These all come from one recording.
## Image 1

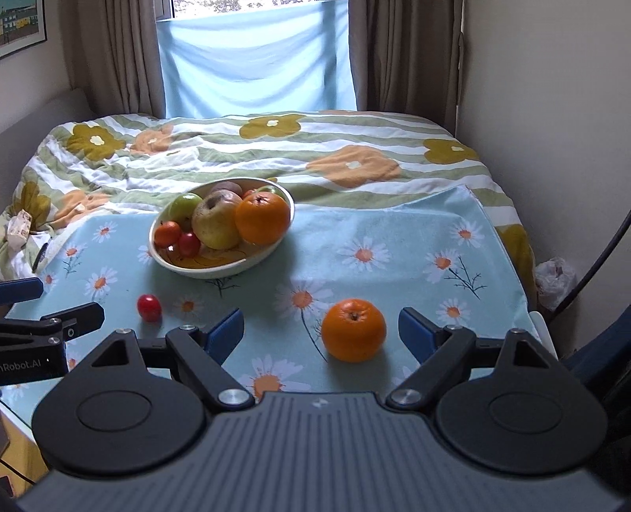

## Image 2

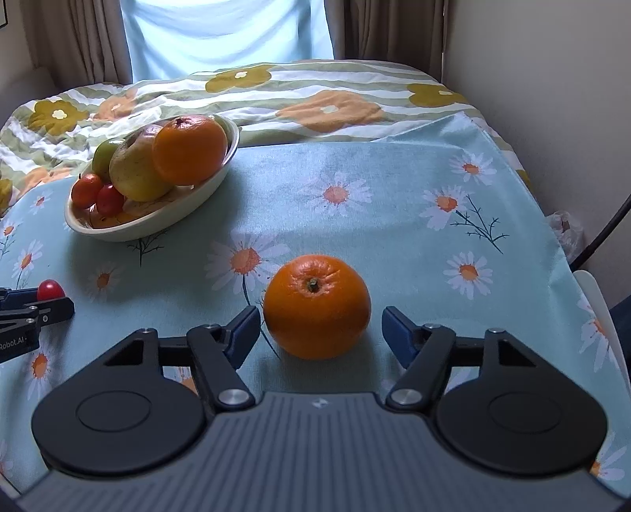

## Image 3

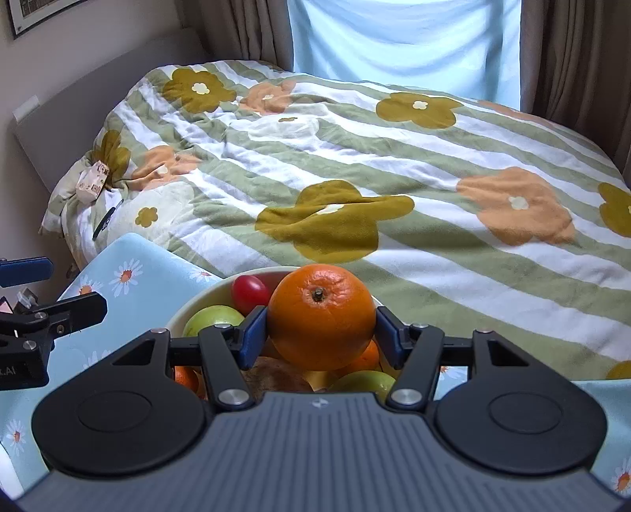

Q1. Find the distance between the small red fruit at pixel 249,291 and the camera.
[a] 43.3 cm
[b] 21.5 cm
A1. [b] 21.5 cm

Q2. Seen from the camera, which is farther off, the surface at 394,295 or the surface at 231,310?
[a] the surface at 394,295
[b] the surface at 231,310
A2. [a] the surface at 394,295

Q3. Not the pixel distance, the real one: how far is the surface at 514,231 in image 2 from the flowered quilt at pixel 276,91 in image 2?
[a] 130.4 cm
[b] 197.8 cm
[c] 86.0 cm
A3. [c] 86.0 cm

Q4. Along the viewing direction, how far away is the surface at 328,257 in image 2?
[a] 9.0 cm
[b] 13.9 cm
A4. [b] 13.9 cm

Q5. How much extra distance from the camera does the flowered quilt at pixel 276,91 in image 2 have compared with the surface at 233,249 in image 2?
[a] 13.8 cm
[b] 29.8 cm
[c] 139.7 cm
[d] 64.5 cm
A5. [d] 64.5 cm

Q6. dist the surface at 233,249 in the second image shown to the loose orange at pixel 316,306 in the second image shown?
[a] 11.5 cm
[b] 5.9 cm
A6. [a] 11.5 cm

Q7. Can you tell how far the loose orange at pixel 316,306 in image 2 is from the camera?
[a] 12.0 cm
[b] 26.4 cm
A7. [a] 12.0 cm

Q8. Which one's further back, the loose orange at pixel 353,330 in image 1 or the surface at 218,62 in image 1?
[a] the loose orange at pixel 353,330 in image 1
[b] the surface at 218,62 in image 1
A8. [b] the surface at 218,62 in image 1

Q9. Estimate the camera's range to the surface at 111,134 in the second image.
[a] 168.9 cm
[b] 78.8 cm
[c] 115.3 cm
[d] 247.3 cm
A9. [b] 78.8 cm

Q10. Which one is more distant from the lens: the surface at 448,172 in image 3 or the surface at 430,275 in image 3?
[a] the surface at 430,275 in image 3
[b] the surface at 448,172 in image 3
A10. [b] the surface at 448,172 in image 3

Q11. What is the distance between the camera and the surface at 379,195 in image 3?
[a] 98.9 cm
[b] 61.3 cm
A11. [b] 61.3 cm

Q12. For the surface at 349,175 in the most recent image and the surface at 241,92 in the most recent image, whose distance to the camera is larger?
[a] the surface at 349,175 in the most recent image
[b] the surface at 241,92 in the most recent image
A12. [b] the surface at 241,92 in the most recent image

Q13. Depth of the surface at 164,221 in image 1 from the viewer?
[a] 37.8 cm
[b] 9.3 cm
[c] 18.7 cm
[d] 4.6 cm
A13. [a] 37.8 cm

